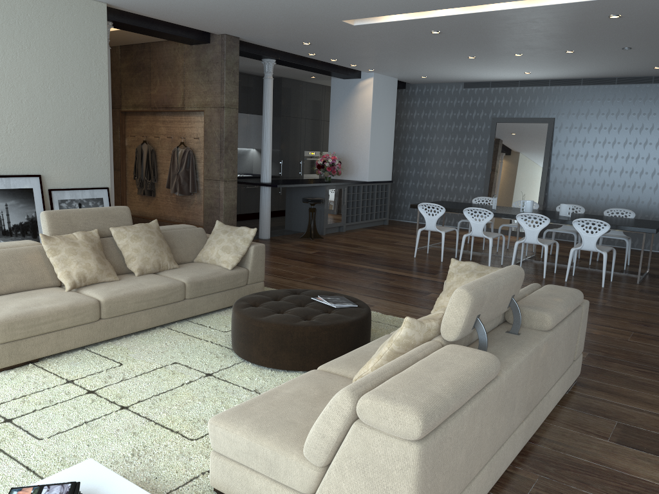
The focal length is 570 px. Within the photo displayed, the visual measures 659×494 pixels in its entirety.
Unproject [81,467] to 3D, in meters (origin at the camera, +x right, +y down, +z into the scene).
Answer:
(-1.02, 0.91, 2.35)

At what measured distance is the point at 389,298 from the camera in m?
6.04

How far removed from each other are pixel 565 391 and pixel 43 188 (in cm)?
528

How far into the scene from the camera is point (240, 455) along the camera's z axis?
2.35 meters

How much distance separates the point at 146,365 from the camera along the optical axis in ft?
12.8

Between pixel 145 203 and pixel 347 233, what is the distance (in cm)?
358

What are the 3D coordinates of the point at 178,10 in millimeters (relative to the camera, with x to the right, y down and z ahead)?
(-1706, -2673, 6451)

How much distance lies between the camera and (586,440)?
3148mm

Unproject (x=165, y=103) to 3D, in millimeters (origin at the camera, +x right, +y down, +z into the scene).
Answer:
(-2461, -2153, 8543)

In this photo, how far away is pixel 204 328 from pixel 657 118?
29.0 ft

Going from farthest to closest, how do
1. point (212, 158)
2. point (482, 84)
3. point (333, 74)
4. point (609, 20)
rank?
point (482, 84)
point (333, 74)
point (212, 158)
point (609, 20)

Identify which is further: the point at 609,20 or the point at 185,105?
the point at 185,105

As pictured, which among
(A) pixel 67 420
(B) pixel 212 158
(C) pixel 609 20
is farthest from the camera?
(B) pixel 212 158

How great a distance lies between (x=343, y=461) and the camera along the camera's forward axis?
2.04 metres

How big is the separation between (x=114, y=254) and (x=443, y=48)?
18.0 ft

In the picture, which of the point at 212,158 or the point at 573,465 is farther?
the point at 212,158

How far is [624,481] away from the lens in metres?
2.77

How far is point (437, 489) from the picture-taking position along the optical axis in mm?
2013

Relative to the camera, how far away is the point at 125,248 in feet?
15.9

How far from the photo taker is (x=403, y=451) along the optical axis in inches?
74.2

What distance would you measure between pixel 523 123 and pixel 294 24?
591 centimetres

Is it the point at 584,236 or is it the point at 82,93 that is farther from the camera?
the point at 584,236

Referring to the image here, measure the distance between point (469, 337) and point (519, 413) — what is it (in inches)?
17.1
